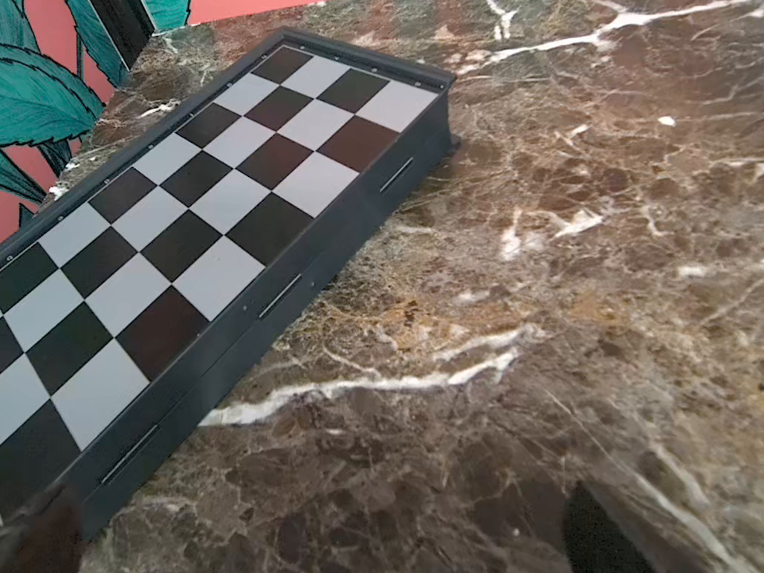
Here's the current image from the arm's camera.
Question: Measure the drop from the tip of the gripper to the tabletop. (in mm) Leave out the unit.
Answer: 76

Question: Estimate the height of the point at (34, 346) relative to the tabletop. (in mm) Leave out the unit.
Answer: 36

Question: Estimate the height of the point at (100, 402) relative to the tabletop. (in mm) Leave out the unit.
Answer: 35

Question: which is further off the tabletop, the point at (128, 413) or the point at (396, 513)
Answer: point at (128, 413)

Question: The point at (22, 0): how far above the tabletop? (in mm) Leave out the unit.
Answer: 68

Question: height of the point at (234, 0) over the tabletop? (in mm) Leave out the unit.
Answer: 0

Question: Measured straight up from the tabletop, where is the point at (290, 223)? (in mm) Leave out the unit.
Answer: 34

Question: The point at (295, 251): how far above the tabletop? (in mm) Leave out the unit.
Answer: 29

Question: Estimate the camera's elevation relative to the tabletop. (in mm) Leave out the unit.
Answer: 176

